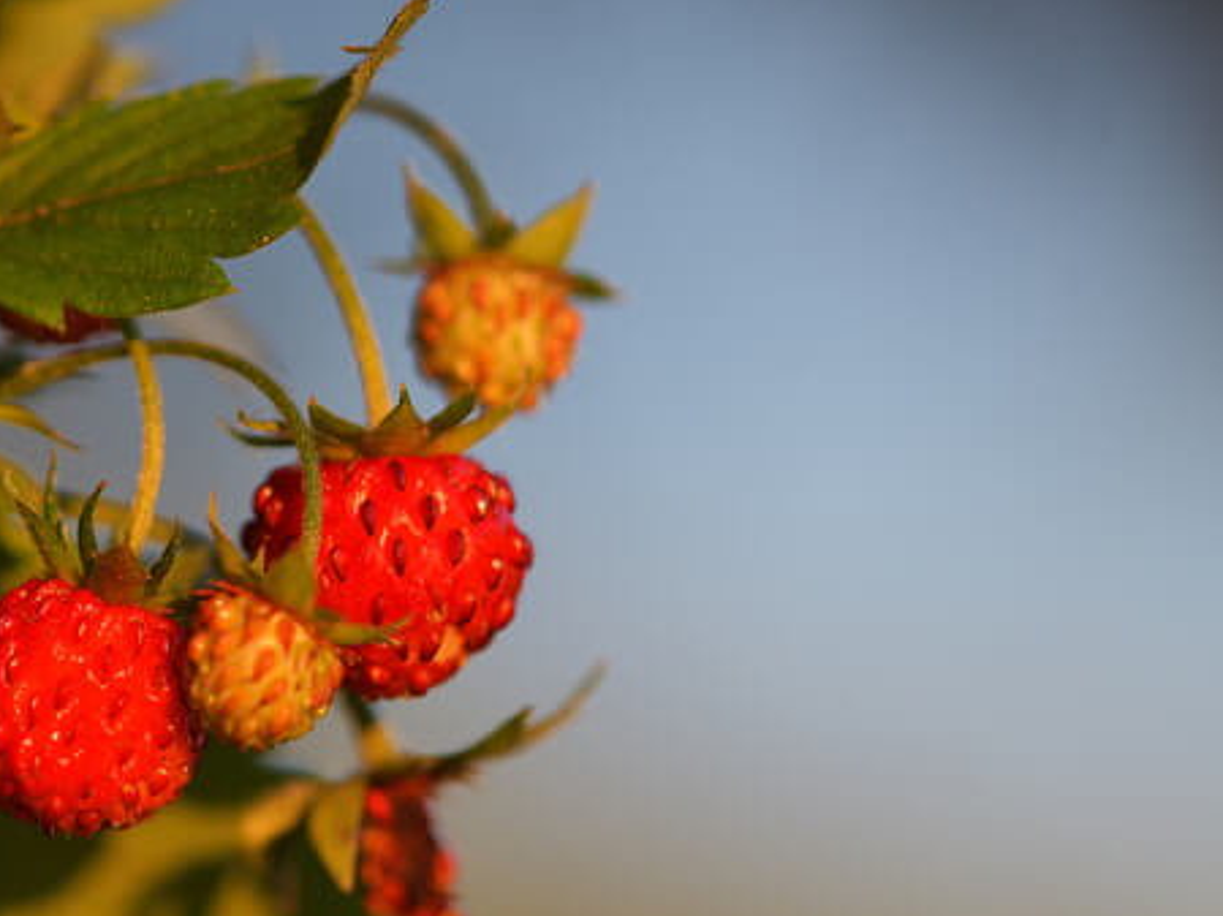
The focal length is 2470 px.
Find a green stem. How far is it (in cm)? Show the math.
Location: (145, 441)
Edge pixels: (131, 322), (142, 550)
Apparent size = sqrt((142 - 131)^2 + (550 - 322)^2) = 228 px
Real size ≈ 1.1 cm
Depth = focal length * real size / apparent size = 2470 * 1.1 / 228 = 11.9 cm
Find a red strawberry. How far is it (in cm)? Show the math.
Location: (406, 561)
Edge pixels: (270, 474), (501, 626)
Apparent size = sqrt((501 - 270)^2 + (626 - 474)^2) = 277 px
Real size ≈ 1.3 cm
Depth = focal length * real size / apparent size = 2470 * 1.3 / 277 = 11.6 cm
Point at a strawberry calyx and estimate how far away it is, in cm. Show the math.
Location: (390, 430)
Edge pixels: (237, 436), (515, 411)
Apparent size = sqrt((515 - 237)^2 + (436 - 411)^2) = 279 px
Real size ≈ 1.3 cm
Depth = focal length * real size / apparent size = 2470 * 1.3 / 279 = 11.5 cm
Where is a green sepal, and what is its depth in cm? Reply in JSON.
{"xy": [47, 523], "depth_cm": 11.1}
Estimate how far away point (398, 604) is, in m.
0.114
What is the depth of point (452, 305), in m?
0.133
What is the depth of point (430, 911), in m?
0.141
